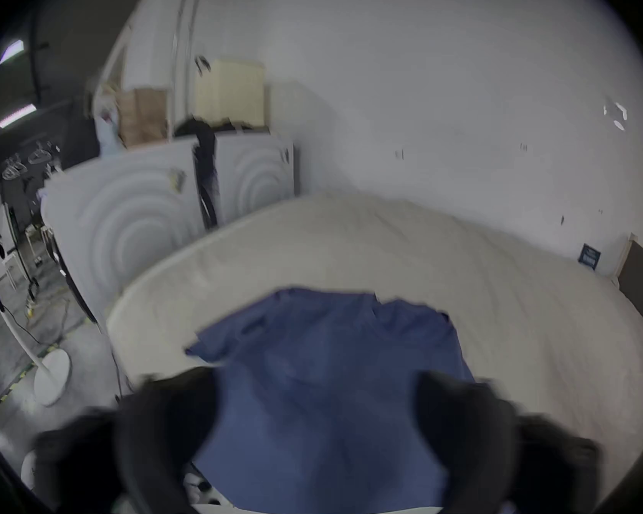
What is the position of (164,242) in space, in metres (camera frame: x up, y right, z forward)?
(0.058, -0.567, 0.662)

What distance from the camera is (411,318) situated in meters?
0.333

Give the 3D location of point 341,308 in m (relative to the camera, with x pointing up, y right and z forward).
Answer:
(-0.088, 0.035, 0.366)

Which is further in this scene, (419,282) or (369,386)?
(419,282)

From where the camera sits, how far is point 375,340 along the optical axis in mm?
315

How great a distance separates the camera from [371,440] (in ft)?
0.624

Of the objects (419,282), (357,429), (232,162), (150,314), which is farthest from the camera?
(232,162)

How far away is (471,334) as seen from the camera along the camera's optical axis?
0.319m

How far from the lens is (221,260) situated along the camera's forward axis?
1.683ft

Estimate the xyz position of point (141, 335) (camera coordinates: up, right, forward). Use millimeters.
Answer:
(-142, -335, 299)

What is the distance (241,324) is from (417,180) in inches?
43.06

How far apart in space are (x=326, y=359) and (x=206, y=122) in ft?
4.215

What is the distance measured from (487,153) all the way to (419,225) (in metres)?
0.592

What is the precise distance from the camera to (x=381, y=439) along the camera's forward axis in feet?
0.626

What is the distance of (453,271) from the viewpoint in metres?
0.494

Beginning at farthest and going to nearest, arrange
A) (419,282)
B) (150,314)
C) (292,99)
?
1. (292,99)
2. (419,282)
3. (150,314)

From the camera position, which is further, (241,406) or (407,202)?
(407,202)

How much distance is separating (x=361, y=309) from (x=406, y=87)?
3.752 feet

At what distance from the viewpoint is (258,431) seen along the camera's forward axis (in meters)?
0.193

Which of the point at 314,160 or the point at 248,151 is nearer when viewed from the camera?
the point at 248,151

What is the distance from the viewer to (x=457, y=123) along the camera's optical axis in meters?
0.811

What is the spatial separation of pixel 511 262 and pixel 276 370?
2.537 feet

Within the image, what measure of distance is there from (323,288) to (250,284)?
6.00 inches
